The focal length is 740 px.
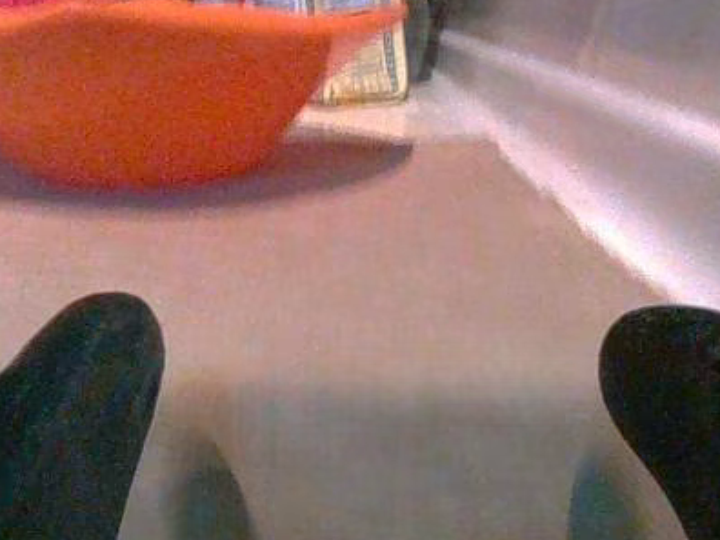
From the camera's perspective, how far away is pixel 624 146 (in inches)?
8.73

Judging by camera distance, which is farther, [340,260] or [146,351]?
[340,260]

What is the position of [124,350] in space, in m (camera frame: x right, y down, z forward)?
(-0.028, 0.010, 0.087)

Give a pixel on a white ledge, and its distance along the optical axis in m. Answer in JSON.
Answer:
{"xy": [660, 168], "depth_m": 0.197}

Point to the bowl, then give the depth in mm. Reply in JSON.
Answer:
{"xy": [106, 84], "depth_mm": 194}

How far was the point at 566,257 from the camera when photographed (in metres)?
0.186

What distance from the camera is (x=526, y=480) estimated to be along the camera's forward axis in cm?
13.2

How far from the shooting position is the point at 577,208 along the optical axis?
223 millimetres

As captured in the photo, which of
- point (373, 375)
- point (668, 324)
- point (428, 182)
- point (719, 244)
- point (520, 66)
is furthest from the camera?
point (520, 66)

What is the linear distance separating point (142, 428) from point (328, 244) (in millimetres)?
104

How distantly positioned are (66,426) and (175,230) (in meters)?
0.138

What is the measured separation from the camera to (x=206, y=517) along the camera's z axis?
13.5 cm

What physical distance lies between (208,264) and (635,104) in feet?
0.440

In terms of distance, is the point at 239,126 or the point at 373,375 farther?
the point at 239,126

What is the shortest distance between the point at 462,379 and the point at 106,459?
68 mm

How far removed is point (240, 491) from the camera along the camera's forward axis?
0.133 m

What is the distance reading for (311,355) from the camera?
0.440 feet

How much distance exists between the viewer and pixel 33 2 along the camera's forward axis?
36.5cm

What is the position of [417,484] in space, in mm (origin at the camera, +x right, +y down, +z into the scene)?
(10, 39, 132)
